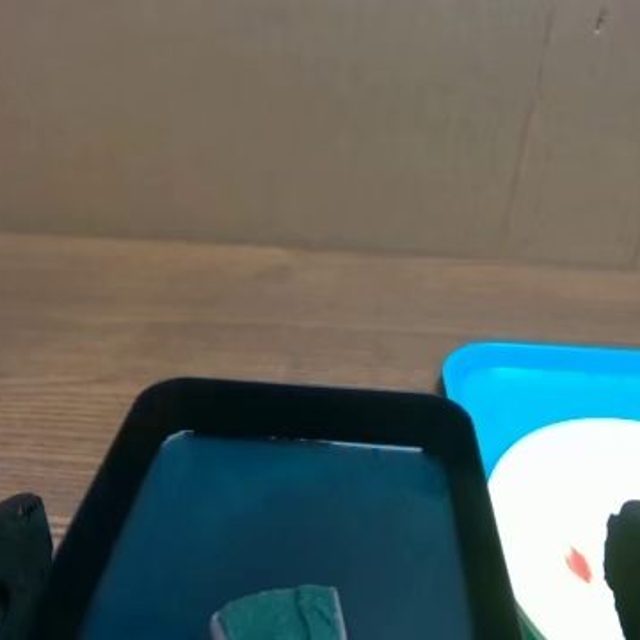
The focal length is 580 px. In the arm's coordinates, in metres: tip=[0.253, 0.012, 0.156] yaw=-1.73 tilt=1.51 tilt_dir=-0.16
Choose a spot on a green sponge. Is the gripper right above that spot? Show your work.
Green sponge: pixel (287, 614)
Where the gripper would land: below the image
Gap right in the image: about -0.008 m
Gap up in the image: about 0.072 m
Image right, in the arm's axes = (cos(yaw), sin(yaw)) = (cos(-1.73), sin(-1.73)) = (-0.159, -0.987)
Image up, in the arm's axes = (-sin(yaw), cos(yaw)) = (0.987, -0.159)
Move = gap right * image right + gap up * image up = -0.008 * (-0.159, -0.987) + 0.072 * (0.987, -0.159) = (0.072, -0.004) m
Target = tip + move = (0.253, 0.012) + (0.072, -0.004) = (0.325, 0.008) m
Distance to move = sqrt(0.072^2 + (-0.004)^2) = 0.072 m
Lined up (within 0.02 m)? 0.072 >= 0.02, so no
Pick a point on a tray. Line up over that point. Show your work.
Tray: pixel (525, 384)
Where the gripper would land: below the image
Gap right in the image: about 0.150 m
Gap up in the image: about 0.271 m
Image right, in the arm's axes = (cos(yaw), sin(yaw)) = (cos(-1.73), sin(-1.73)) = (-0.159, -0.987)
Image up, in the arm's axes = (-sin(yaw), cos(yaw)) = (0.987, -0.159)
Move = gap right * image right + gap up * image up = 0.150 * (-0.159, -0.987) + 0.271 * (0.987, -0.159) = (0.244, -0.191) m
Target = tip + move = (0.253, 0.012) + (0.244, -0.191) = (0.497, -0.179) m
Distance to move = sqrt(0.244^2 + (-0.191)^2) = 0.310 m
Lined up already (within 0.02 m)? 0.310 >= 0.02, so no
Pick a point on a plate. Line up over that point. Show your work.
Plate: pixel (596, 463)
Where the gripper would land: below the image
Gap right in the image: about 0.162 m
Gap up in the image: about 0.179 m
Image right, in the arm's axes = (cos(yaw), sin(yaw)) = (cos(-1.73), sin(-1.73)) = (-0.159, -0.987)
Image up, in the arm's axes = (-sin(yaw), cos(yaw)) = (0.987, -0.159)
Move = gap right * image right + gap up * image up = 0.162 * (-0.159, -0.987) + 0.179 * (0.987, -0.159) = (0.151, -0.188) m
Target = tip + move = (0.253, 0.012) + (0.151, -0.188) = (0.404, -0.176) m
Distance to move = sqrt(0.151^2 + (-0.188)^2) = 0.241 m
Lined up already (within 0.02 m)? 0.241 >= 0.02, so no
